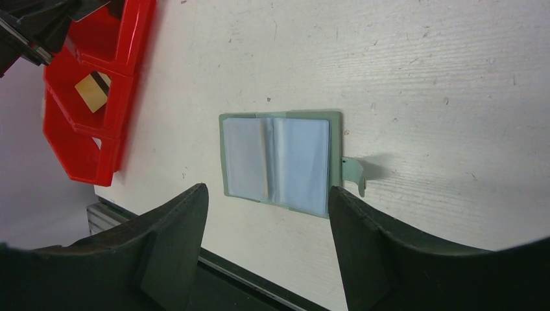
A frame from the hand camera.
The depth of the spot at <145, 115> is 46.4 cm.
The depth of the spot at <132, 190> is 54.1 cm.
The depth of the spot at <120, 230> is 8.4 cm.
